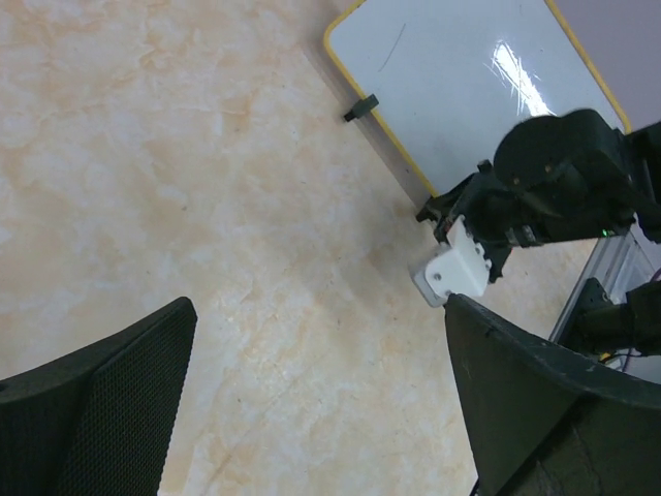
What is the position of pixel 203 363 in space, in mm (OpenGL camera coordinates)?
(-100, -90, -348)

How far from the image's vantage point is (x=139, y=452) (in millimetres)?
101

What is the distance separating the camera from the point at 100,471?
0.084 m

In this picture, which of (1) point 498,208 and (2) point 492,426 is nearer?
(2) point 492,426

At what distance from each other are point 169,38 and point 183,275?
228 mm

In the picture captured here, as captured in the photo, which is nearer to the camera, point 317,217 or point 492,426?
point 492,426

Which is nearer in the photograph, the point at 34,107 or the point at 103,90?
the point at 34,107

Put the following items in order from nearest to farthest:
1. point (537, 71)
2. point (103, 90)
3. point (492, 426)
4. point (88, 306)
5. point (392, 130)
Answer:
point (492, 426) → point (88, 306) → point (103, 90) → point (392, 130) → point (537, 71)

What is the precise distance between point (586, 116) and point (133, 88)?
1.155 ft

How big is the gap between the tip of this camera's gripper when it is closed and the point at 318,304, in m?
0.277

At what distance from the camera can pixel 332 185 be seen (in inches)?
18.70

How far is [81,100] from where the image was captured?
35.1cm

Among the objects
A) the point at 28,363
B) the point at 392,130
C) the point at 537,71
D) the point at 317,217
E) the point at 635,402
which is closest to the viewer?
the point at 635,402

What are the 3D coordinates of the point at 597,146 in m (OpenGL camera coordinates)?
(0.169, 0.065, -0.285)

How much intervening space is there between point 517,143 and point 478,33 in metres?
0.324

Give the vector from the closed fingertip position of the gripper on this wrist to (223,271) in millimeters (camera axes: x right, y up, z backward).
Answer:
(-88, -1, -230)

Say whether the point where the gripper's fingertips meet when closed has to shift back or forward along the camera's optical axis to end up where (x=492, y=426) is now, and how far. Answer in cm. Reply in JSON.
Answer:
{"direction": "back", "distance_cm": 4.1}

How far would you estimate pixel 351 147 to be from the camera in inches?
19.99

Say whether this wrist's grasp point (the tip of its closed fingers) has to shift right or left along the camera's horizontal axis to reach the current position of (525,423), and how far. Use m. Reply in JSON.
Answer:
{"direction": "right", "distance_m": 0.043}

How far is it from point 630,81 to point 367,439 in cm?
71.5

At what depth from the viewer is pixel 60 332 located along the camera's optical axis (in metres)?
0.300

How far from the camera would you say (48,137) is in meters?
0.330

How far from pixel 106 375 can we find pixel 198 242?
297 mm

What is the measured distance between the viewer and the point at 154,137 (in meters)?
0.378

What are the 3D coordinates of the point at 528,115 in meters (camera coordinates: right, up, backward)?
(0.258, 0.173, -0.586)

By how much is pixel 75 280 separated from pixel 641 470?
1.112ft

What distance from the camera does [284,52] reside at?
0.492 m
